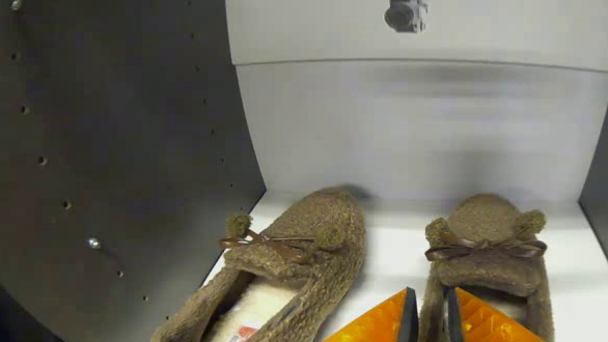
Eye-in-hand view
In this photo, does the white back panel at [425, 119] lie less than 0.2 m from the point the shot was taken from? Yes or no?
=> No
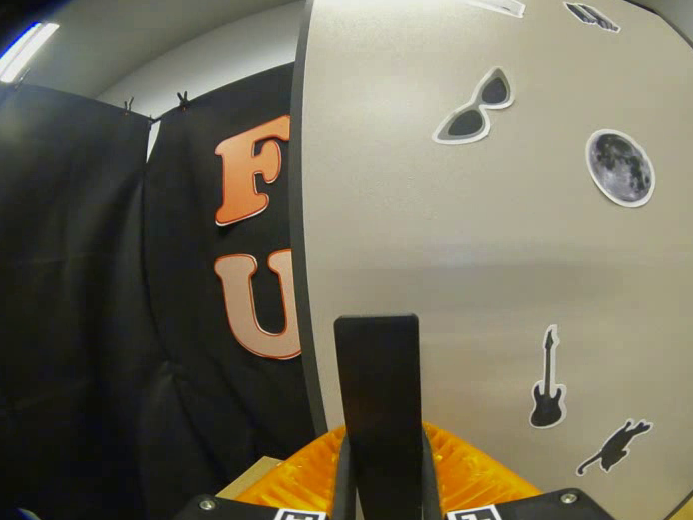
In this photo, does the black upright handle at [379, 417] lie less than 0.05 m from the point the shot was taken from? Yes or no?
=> No
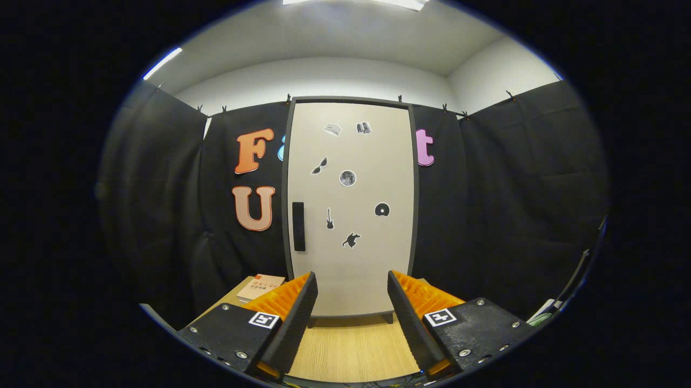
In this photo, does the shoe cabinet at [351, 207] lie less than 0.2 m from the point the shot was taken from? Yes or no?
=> No
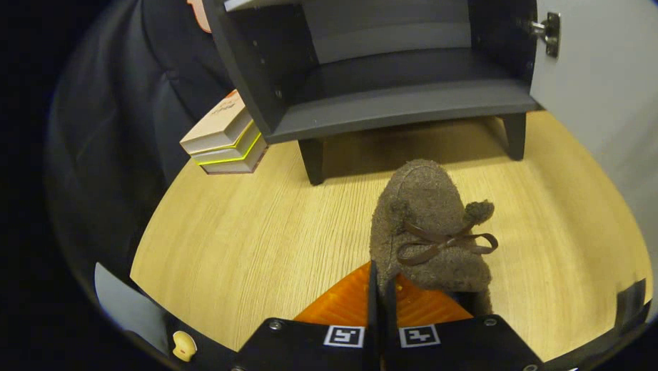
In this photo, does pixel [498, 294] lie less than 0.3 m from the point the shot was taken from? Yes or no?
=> Yes
